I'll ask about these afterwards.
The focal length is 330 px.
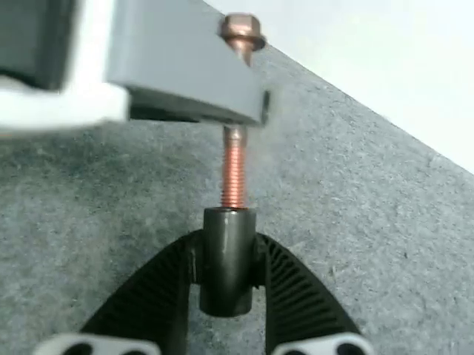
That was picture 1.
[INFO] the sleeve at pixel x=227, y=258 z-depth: 4.4 inches
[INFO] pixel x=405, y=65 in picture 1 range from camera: 16.5 inches
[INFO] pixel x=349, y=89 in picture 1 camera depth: 18.8 inches
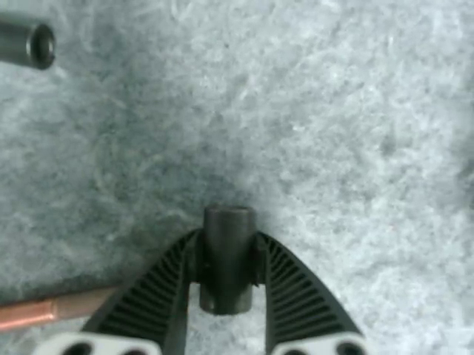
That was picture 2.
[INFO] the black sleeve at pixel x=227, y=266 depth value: 4.4 inches
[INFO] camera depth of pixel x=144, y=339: 3.0 inches
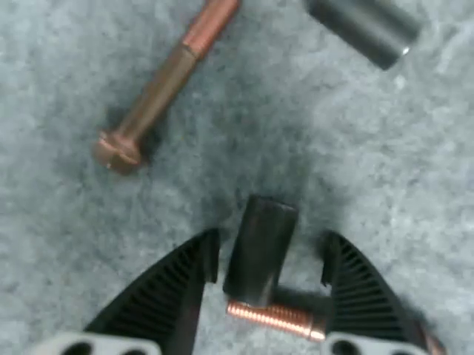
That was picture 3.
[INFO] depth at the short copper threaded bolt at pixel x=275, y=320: 4.5 inches
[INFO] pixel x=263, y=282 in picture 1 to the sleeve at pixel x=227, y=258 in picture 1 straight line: 0.6 inches
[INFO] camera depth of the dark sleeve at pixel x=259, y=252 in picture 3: 4.4 inches
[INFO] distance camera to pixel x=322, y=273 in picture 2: 5.1 inches
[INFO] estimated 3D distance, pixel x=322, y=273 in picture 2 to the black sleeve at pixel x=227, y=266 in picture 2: 1.6 inches
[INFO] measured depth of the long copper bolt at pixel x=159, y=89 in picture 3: 4.4 inches
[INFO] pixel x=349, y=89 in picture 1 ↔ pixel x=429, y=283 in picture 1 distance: 11.9 inches
